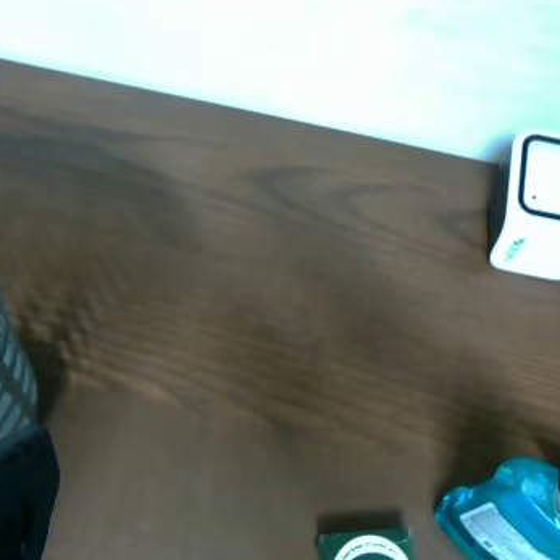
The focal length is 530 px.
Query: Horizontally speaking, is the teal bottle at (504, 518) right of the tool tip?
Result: yes
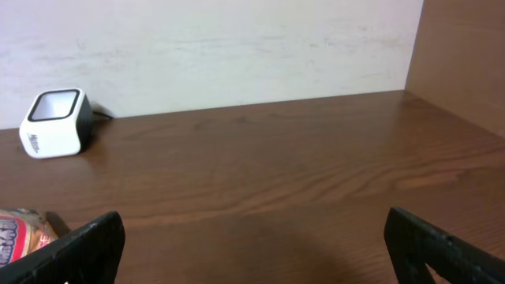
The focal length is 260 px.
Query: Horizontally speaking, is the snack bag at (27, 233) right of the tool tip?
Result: no
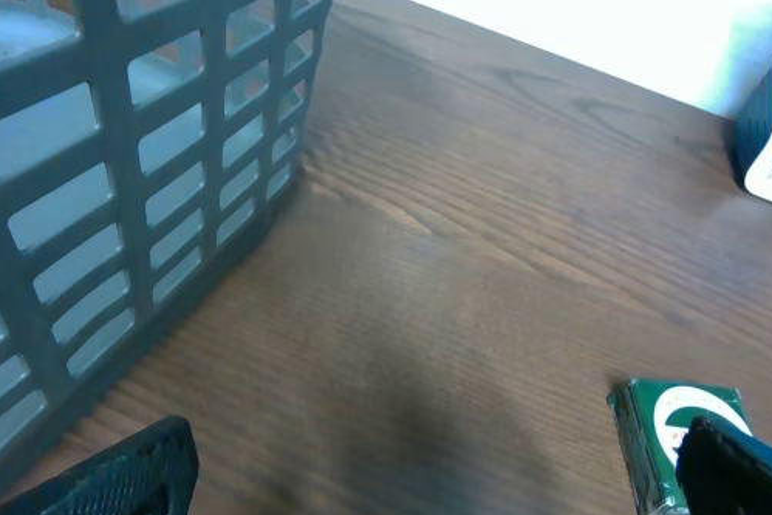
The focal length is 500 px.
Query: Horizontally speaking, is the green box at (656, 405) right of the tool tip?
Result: yes
